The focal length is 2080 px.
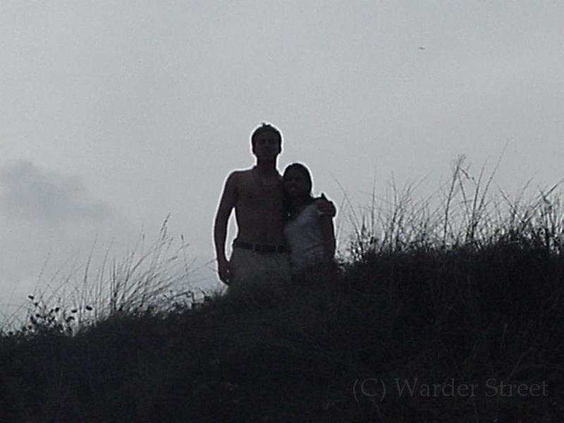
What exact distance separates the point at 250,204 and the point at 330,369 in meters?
4.78

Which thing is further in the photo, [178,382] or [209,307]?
[209,307]

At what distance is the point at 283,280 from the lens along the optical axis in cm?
1691

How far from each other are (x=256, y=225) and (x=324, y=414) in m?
5.36

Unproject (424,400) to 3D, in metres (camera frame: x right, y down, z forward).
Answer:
(0.87, 1.15, 12.63)

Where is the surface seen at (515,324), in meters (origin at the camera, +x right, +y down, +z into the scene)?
(1.54, 0.75, 13.77)

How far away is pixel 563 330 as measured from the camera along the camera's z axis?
1362 cm

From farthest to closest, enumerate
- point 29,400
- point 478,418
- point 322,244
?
point 322,244
point 29,400
point 478,418

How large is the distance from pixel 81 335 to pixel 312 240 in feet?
7.90

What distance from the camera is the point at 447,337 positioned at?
1375 cm

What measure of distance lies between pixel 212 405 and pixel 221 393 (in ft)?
0.58

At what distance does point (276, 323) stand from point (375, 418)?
88.1 inches

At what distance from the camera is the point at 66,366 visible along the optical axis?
49.2ft

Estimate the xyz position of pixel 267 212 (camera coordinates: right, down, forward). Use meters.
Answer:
(-0.12, 0.01, 17.97)

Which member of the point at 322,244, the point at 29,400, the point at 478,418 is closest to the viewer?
the point at 478,418

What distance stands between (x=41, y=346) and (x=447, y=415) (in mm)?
4392

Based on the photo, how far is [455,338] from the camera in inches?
541

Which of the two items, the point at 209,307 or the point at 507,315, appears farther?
the point at 209,307

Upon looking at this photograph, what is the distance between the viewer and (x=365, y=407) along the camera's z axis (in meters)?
12.6

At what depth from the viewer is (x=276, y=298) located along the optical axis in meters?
15.9

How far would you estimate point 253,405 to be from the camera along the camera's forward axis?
13273 mm

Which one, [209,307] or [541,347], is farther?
[209,307]

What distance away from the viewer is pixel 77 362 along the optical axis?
15039mm
